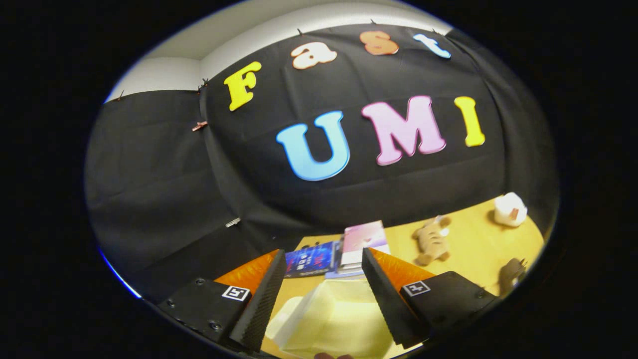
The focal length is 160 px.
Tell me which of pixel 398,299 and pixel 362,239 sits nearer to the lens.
pixel 398,299
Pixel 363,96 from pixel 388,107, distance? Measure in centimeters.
13
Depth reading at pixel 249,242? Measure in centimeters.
83
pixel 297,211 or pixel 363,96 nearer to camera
pixel 363,96
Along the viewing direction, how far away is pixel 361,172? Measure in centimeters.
72
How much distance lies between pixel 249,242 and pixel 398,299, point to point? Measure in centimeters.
95
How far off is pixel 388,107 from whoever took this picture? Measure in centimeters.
61
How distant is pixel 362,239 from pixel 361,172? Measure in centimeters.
34
